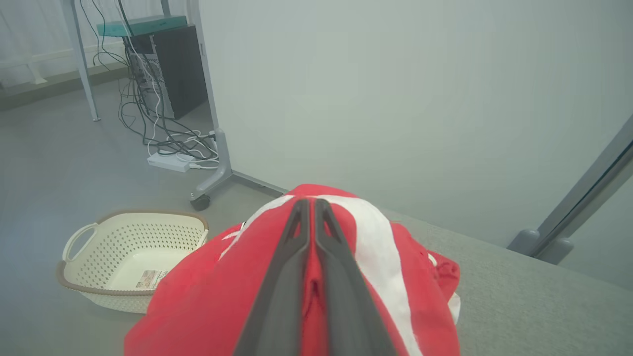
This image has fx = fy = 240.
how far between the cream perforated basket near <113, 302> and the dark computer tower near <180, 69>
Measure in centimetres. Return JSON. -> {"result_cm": 121.6}
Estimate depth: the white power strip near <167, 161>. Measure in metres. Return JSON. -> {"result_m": 1.019}
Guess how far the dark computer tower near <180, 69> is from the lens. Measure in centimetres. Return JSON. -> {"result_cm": 127.9}
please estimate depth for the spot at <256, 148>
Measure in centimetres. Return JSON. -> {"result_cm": 78.4}
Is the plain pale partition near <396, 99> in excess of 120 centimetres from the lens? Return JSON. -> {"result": false}
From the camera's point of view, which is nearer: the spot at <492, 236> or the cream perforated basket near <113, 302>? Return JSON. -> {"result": "cream perforated basket near <113, 302>"}
